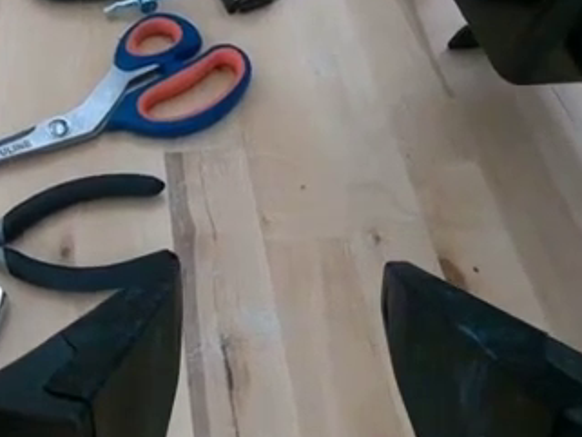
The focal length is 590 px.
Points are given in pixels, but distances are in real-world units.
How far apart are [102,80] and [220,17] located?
90 millimetres

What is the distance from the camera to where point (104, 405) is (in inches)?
2.39

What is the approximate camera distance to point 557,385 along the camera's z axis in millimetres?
67

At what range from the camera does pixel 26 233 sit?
263mm

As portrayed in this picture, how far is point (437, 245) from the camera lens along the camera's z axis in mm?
309

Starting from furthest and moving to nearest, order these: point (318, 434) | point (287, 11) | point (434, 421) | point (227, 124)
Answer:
point (287, 11) → point (227, 124) → point (318, 434) → point (434, 421)

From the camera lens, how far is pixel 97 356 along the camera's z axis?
0.067 metres

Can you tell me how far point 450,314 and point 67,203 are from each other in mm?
229

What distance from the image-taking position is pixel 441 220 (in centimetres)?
31.8

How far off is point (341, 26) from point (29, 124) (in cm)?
20.4

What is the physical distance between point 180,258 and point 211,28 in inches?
6.20

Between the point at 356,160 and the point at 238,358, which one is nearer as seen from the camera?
the point at 238,358

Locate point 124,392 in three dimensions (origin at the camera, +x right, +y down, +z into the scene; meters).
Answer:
(-0.019, 0.020, 0.067)

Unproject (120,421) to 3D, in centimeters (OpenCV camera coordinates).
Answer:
(-2.0, 2.3, 6.7)

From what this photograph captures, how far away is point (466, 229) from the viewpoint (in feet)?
1.043

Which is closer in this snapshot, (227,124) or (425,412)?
(425,412)

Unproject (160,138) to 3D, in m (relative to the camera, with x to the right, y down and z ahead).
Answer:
(-0.070, -0.043, 0.305)

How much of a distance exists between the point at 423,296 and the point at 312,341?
182 millimetres

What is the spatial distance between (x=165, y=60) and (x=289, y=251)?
0.425ft

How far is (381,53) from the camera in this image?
372mm

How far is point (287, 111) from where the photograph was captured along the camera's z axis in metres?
0.333

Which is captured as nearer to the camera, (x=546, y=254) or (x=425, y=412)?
(x=425, y=412)

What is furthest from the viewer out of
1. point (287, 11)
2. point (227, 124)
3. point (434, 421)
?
point (287, 11)
